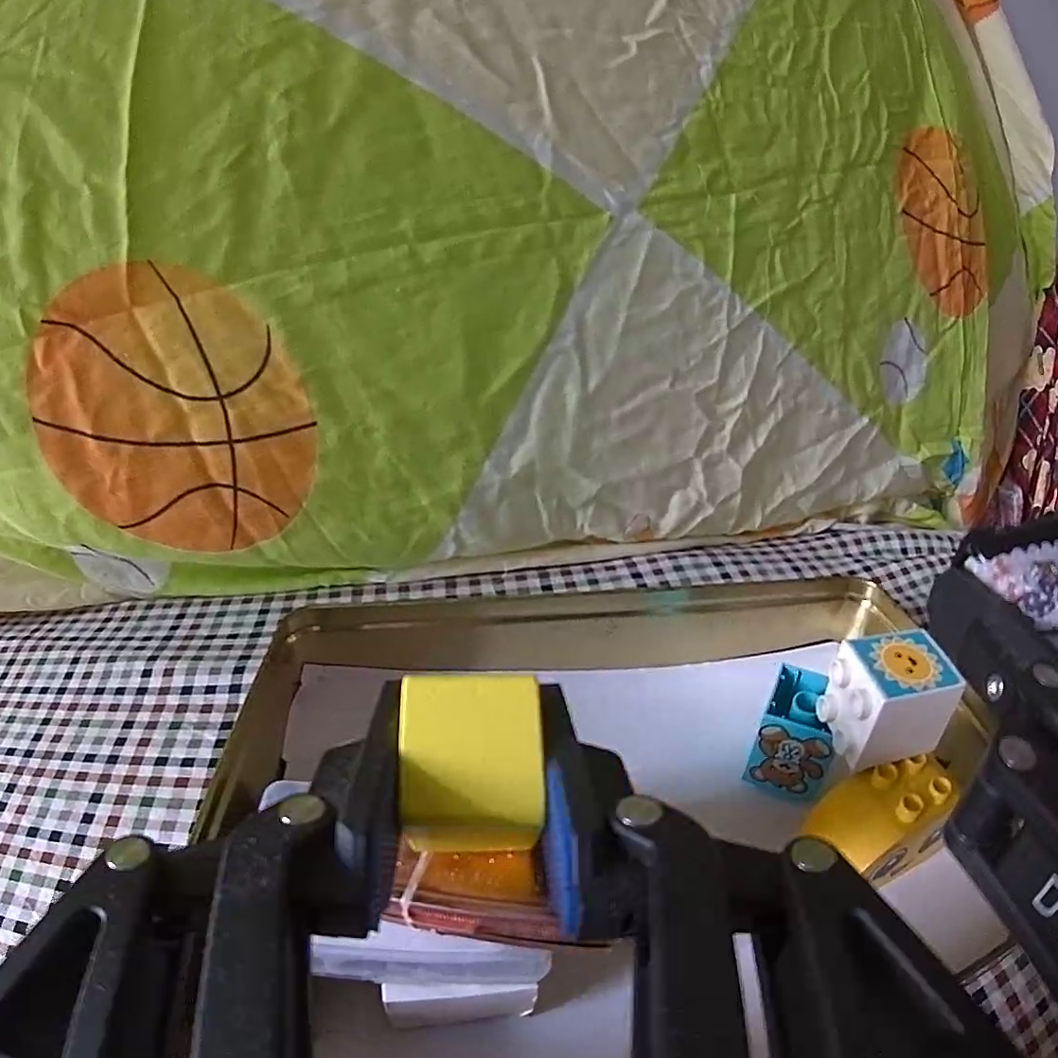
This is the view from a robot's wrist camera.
1. Suppose the small yellow cube @ (468, 734) was accidentally set down in the white block @ (890, 700)'s spot. To return it, should it go right or left in this view?
left
2. Tap the white block @ (890, 700) on its left side, camera view. Does the white block @ (890, 700) end up farther or closer, relative to the small yellow cube @ (468, 734)?
farther
